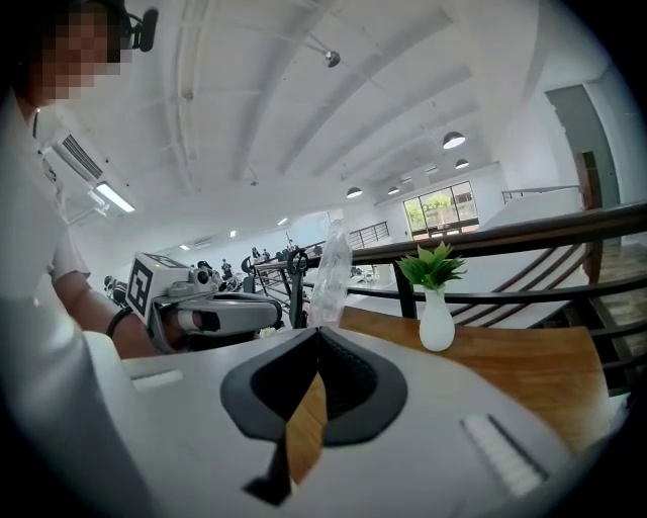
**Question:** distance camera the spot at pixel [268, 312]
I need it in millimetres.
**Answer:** 156

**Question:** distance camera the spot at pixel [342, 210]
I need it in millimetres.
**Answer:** 6440

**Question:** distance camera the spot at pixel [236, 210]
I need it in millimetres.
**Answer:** 4582

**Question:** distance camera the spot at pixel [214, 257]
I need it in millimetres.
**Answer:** 4841

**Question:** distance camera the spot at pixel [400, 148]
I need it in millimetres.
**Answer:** 4827

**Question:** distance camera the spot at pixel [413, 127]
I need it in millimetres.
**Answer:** 3745

